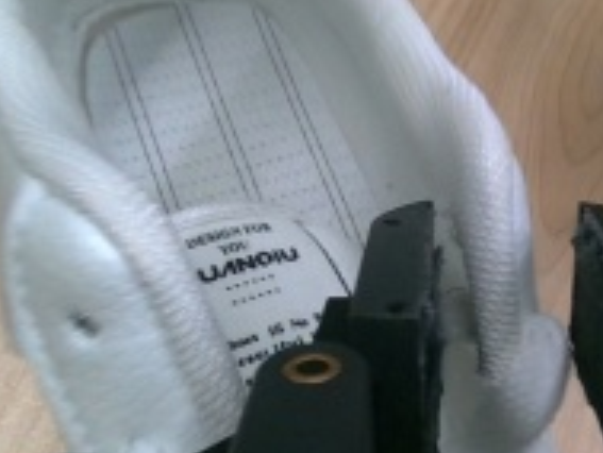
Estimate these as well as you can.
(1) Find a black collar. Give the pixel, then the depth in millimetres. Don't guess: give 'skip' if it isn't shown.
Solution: skip
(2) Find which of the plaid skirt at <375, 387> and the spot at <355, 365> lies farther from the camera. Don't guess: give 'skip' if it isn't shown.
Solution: skip
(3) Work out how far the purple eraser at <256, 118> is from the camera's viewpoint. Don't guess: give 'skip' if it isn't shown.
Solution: skip
